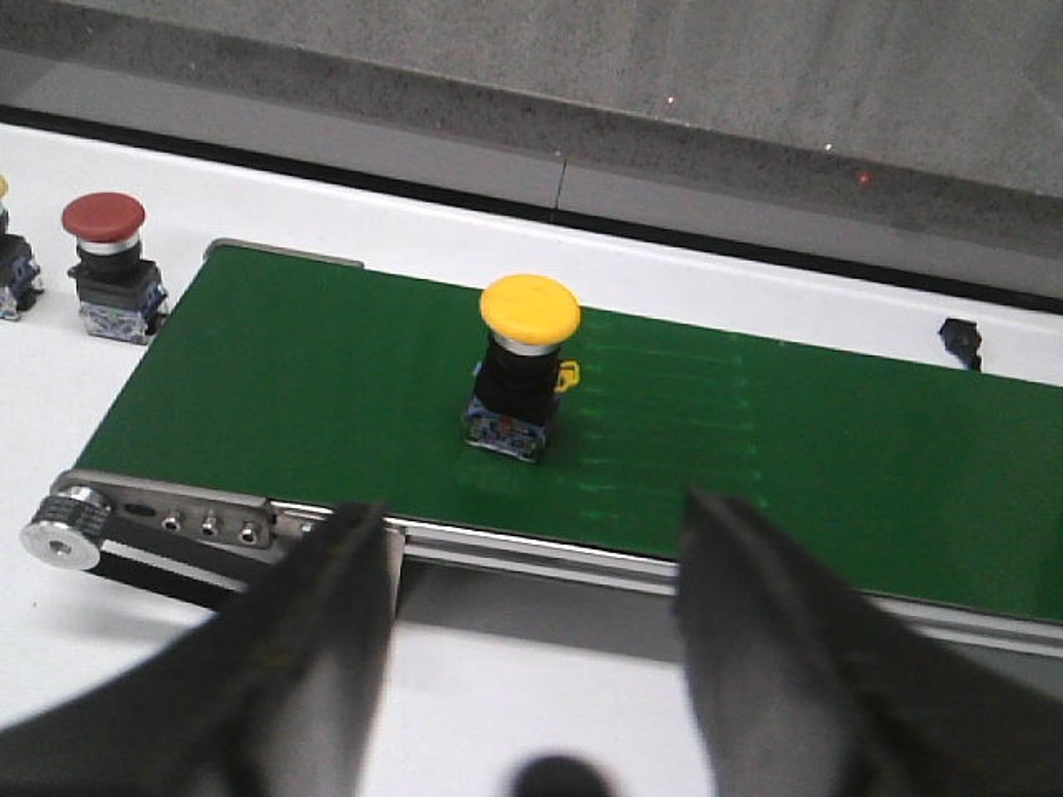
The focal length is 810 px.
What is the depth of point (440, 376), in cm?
37.6
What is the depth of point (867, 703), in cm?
6.9
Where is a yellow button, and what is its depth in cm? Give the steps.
Location: (533, 311)
Opposite edges: (480, 309), (578, 309)
Size in pixels = 578 − 480 = 98 px
Real size ≈ 3.7 cm
Distance = focal length × real size / size in pixels = 810 × 3.7 / 98 = 30.6 cm
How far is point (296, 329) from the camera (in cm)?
38.4
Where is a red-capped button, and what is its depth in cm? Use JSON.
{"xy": [108, 216], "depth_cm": 41.7}
